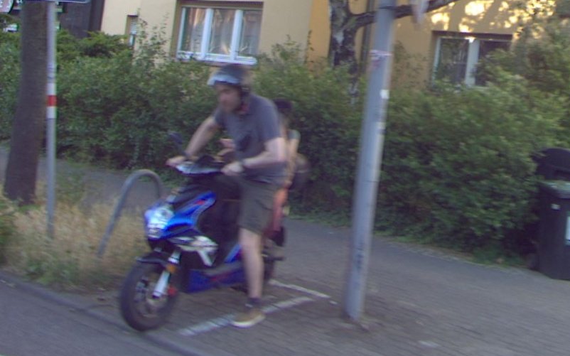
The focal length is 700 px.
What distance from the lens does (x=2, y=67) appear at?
626 inches

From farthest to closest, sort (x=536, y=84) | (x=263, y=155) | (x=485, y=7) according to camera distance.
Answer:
(x=485, y=7), (x=536, y=84), (x=263, y=155)

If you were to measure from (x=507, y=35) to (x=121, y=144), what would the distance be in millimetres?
7358

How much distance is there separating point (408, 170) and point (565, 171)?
1997 mm

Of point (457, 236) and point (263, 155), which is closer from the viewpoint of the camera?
point (263, 155)

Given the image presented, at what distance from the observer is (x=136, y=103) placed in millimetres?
12572

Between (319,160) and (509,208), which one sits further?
(319,160)

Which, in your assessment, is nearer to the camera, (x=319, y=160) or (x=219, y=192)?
(x=219, y=192)

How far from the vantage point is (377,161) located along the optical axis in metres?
5.39

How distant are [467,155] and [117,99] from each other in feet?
21.3

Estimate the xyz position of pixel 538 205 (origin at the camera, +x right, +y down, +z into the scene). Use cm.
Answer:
(314, 34, 843)

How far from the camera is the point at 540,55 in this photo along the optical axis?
10.9m

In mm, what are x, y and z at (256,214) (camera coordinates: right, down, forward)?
(-187, 248, 5111)

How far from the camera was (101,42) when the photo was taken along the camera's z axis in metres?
17.7

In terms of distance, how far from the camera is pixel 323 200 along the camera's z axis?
11.0m

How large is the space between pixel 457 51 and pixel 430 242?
5136mm

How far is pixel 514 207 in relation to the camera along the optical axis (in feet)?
26.2

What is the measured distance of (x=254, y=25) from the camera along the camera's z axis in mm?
15109

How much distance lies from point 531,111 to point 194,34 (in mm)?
9444

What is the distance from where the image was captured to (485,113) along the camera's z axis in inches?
328

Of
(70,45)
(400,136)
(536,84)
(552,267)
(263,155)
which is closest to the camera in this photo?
(263,155)

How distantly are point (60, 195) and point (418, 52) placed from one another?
871cm

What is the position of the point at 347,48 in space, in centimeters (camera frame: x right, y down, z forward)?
(108, -213, 1188)
